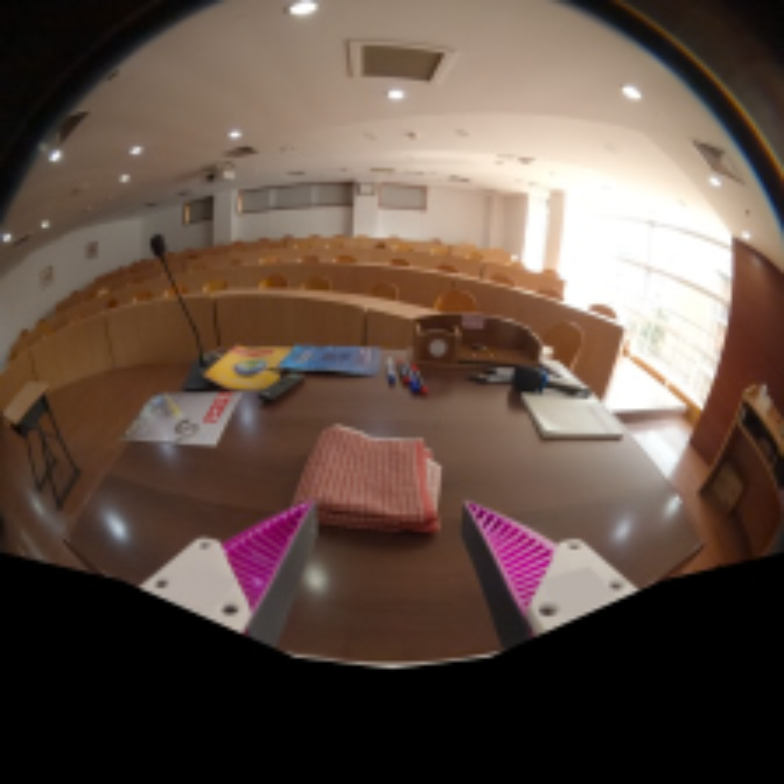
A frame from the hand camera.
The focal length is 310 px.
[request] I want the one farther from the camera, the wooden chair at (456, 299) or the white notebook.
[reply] The wooden chair
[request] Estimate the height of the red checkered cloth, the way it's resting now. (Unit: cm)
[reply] 4.3 centimeters
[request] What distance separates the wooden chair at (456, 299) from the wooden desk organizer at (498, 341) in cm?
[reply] 197.1 centimeters
